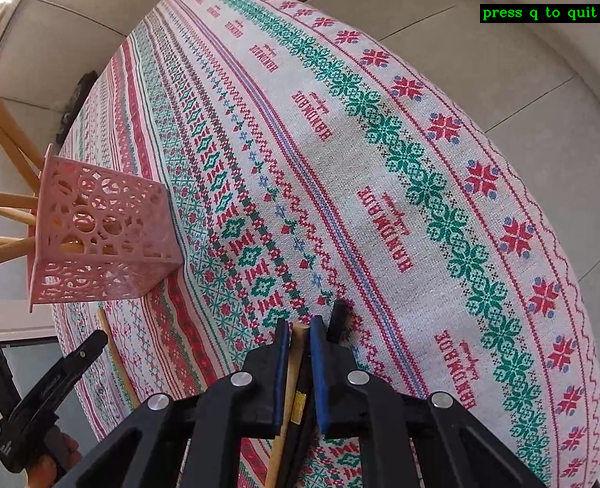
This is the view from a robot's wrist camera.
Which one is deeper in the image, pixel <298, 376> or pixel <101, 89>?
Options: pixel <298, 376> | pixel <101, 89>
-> pixel <101, 89>
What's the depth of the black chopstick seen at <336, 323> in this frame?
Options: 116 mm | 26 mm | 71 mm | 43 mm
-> 116 mm
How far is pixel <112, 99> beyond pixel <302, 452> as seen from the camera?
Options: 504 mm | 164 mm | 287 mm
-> 164 mm
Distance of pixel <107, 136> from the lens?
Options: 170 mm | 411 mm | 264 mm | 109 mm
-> 264 mm
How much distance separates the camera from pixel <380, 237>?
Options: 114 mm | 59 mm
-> 114 mm
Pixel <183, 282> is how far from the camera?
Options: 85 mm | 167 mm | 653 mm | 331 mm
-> 167 mm
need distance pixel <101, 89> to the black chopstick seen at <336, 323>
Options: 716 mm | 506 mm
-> 506 mm
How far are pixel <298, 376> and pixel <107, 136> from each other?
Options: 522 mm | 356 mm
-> 356 mm
